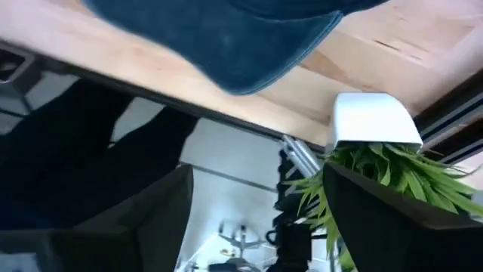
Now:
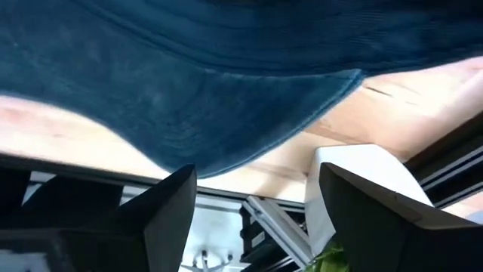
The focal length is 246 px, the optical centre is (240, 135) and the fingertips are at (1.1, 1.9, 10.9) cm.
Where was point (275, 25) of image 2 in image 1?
out of view
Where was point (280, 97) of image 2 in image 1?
[297, 32]
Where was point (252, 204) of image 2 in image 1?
[286, 143]
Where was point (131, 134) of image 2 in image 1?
[206, 66]
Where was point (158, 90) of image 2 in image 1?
[227, 33]
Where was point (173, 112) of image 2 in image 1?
[237, 53]
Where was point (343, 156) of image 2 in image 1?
[359, 102]
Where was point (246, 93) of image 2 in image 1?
[281, 31]
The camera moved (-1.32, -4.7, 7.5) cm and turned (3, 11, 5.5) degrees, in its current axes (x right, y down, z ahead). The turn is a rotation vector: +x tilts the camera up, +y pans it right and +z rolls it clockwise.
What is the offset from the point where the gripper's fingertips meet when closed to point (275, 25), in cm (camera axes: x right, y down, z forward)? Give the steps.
Same point in image 1: out of view, so can't triangulate
Depth ≈ 11.3 cm
Right of the camera = (x - centre x) · depth / focal length = (275 - 240) · 11.3 / 246 = 1.6 cm
Down from the camera = (y - centre y) · depth / focal length = (25 - 135) · 11.3 / 246 = -5.1 cm
Offset = (right, down, depth) - fingertips = (1.6, -5.1, 11.3) - (1.1, 1.9, 10.9) = (0.5, -7.0, 0.4) cm
Between the fingers? no
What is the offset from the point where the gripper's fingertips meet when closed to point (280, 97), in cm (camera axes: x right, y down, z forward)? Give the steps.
Same point in image 1: (297, 32)
Lens distortion: small
Corrected for the turn = (297, 32) rotated by (-3, -11, -5.5) degrees = (239, 46)
Parallax in y = 46 - 97 = -51 px
Pixels from centre = 46 - 135 = -89 px
Depth = (focal length · move down - pixels from centre · move ahead) / parallax = (246 · (-4.7) - (-89) · 7.5) / (-51) = (-1156.2 - (-667.5)) / (-51) = -488.7 / (-51) = 9.6 cm
Right of the camera = (x - centre x) · depth / focal length = (280 - 240) · 9.6 / 246 = 1.6 cm
Down from the camera = (y - centre y) · depth / focal length = (97 - 135) · 9.6 / 246 = -1.5 cm
Offset = (right, down, depth) - fingertips = (1.6, -1.5, 9.6) - (1.1, 1.9, 10.9) = (0.5, -3.4, -1.3) cm
Between the fingers? no
